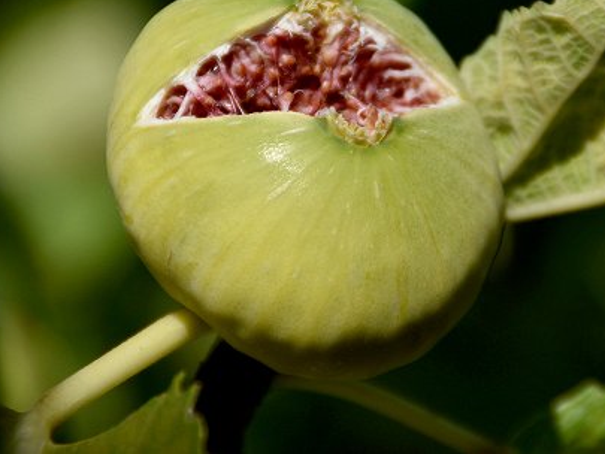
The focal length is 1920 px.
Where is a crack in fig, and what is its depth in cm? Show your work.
Location: (306, 72)
Opposite edges: (160, 96), (423, 69)
Size in pixels = sqrt((423 - 160)^2 + (96 - 69)^2) = 264 px
Real size ≈ 3.0 cm
Distance from the camera = focal length * real size / size in pixels = 1920 * 3.0 / 264 = 21.8 cm
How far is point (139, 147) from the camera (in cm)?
20.6
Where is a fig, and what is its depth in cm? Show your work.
Location: (305, 170)
Opposite edges: (180, 0), (430, 344)
Size in pixels = sqrt((430 - 180)^2 + (344 - 0)^2) = 425 px
Real size ≈ 4.5 cm
Distance from the camera = focal length * real size / size in pixels = 1920 * 4.5 / 425 = 20.3 cm
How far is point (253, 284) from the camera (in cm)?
19.9
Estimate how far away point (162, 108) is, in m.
0.208
